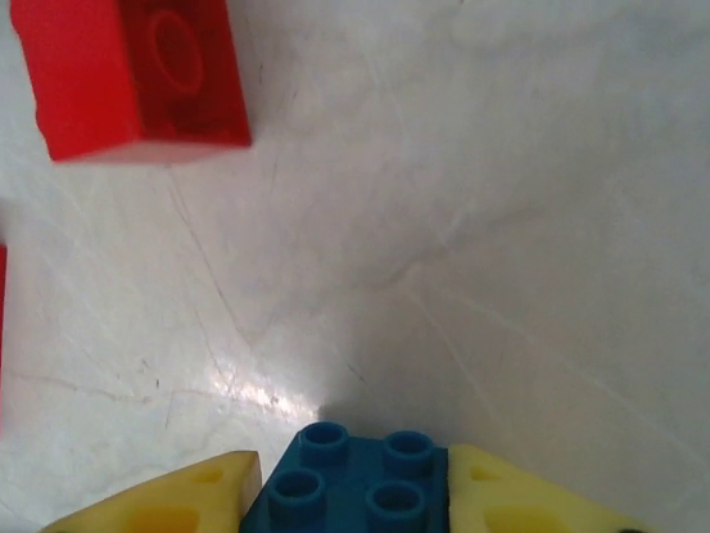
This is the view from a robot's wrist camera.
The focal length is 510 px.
- If air were blown at the red lego located at (132, 64) from the outside inward toward the photo's middle, which way would the red lego located at (132, 64) be pushed, right or left?
- right
- If the arm is centered on the blue brick located at (347, 518) and needs to be centered on the red lego located at (132, 64), does it move right or left in the camera view?
- left
